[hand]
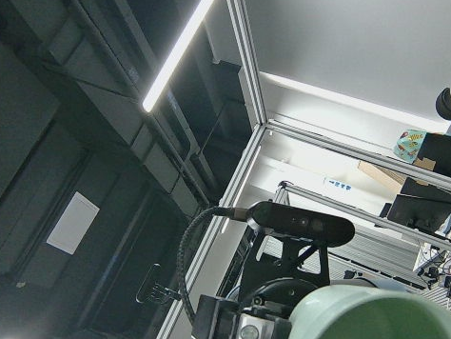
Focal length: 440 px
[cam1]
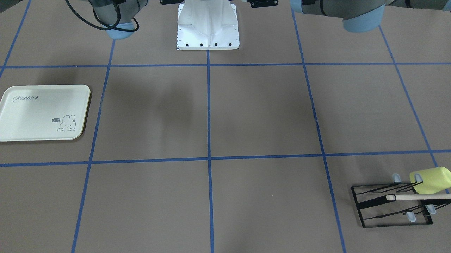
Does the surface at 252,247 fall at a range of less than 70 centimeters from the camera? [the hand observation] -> Yes.
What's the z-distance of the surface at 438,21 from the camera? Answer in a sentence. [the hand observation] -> Along the camera's viewing axis, the surface at 438,21 is 323 centimeters out.
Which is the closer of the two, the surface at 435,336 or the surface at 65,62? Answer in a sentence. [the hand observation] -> Between the surface at 435,336 and the surface at 65,62, the one that comes first in depth is the surface at 435,336.
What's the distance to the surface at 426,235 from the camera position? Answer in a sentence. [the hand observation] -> Seen from the camera, the surface at 426,235 lies at a depth of 185 centimeters.
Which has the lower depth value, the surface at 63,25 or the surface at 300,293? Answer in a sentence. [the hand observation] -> The nearer to the camera, of the surface at 63,25 and the surface at 300,293, is the surface at 300,293.
